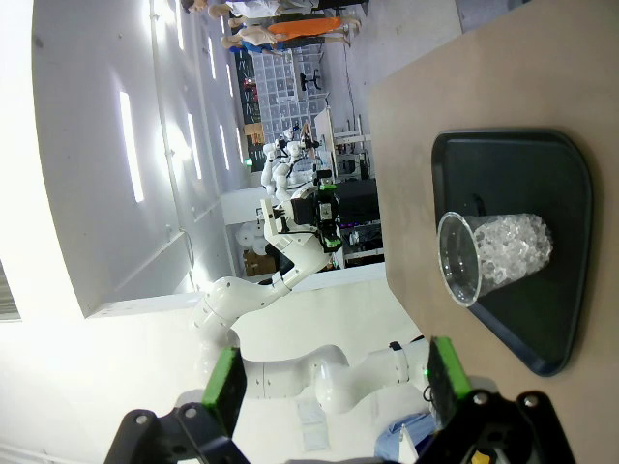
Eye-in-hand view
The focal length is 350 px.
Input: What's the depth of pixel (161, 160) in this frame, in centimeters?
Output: 359.4
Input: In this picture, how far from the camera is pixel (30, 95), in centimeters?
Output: 149.7
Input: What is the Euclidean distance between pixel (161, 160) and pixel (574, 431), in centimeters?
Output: 403.8
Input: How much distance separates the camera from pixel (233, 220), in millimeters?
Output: 5978
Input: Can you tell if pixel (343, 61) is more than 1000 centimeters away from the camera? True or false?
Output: False.
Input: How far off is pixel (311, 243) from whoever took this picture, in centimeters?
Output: 76.2
